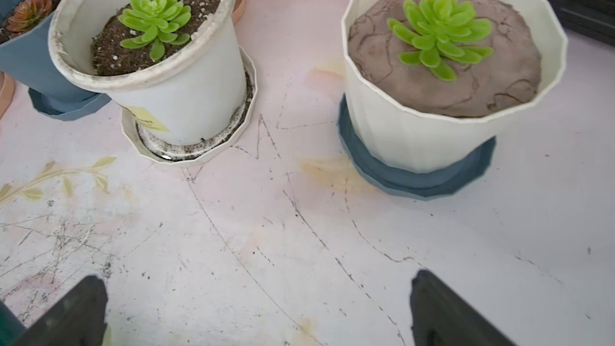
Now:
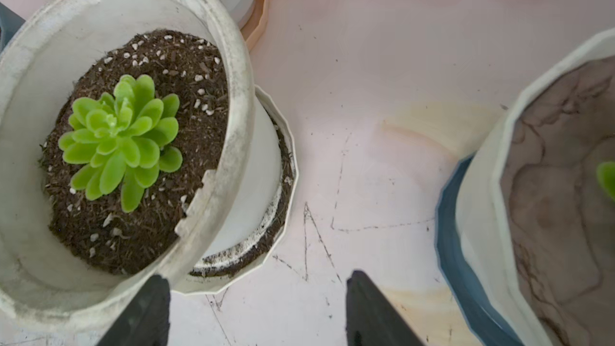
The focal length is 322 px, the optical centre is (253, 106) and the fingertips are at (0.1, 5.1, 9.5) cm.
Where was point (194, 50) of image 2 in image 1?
out of view
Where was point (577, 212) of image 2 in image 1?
[385, 49]
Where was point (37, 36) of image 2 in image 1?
out of view
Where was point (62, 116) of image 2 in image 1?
[109, 24]
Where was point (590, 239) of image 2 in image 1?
[389, 58]
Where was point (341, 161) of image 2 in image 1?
[286, 90]
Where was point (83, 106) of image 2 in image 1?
out of view
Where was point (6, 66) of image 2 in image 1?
out of view
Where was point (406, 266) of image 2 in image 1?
[322, 145]
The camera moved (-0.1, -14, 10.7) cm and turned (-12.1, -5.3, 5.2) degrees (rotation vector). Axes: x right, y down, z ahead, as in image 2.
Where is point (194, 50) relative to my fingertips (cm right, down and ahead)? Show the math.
Match in image 1: out of view, so can't triangulate
Estimated depth ≈ 19.8 cm
Right of the camera ≈ -3.6 cm
Down from the camera ≈ -3.2 cm
Offset = (right, down, depth) - fingertips = (-3.6, -3.2, 19.8) - (0.1, 5.1, 9.5) = (-3.7, -8.3, 10.3) cm
Is that point where the fingertips would close? no
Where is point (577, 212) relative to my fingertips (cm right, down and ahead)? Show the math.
Match in image 1: (385, 49)
Lens distortion: small
With the camera's turn undone = (385, 49) rotated by (12.1, 5.3, -5.2) degrees = (422, -44)
Disparity in y = -44 - 212 = -256 px
Pixels from centre = -44 - 106 = -150 px
Depth = (focal length × move down - pixels from centre × move ahead) / disparity = (322 × (-14) - (-150) × 10.7) / (-256) = (-4508 - (-1605)) / (-256) = -2903 / (-256) = 11.3 cm
Right of the camera ≈ 11.4 cm
Down from the camera ≈ 3.5 cm
Offset = (right, down, depth) - fingertips = (11.4, 3.5, 11.3) - (0.1, 5.1, 9.5) = (11.3, -1.6, 1.8) cm
Is that point where the fingertips would close? no
